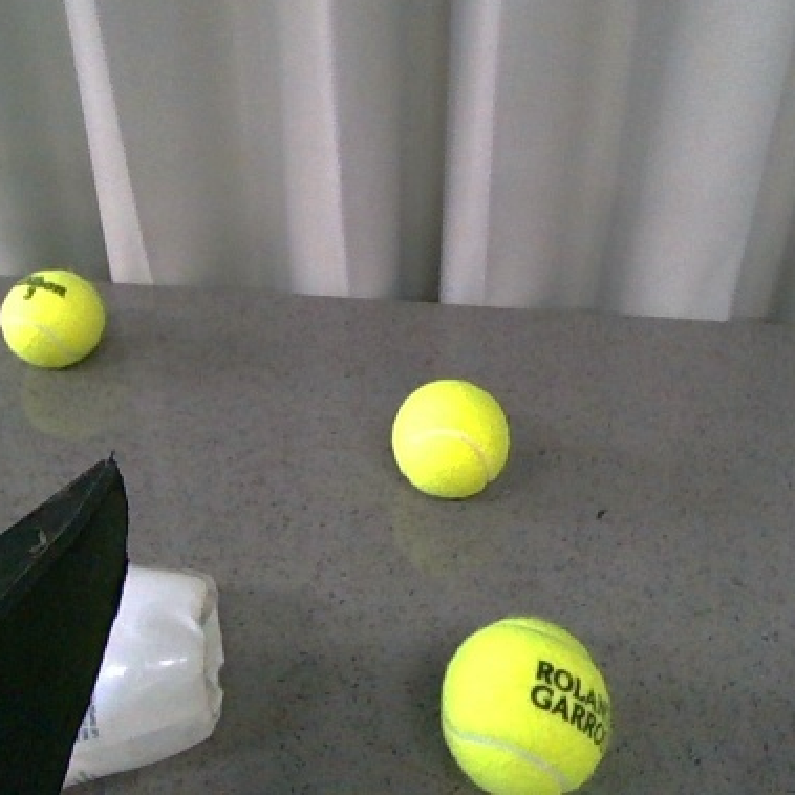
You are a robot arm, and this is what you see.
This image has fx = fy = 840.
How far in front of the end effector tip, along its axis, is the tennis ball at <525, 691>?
0.119m.
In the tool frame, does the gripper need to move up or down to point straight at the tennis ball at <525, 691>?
Move the gripper down.
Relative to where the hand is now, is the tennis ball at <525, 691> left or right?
Right, I think.
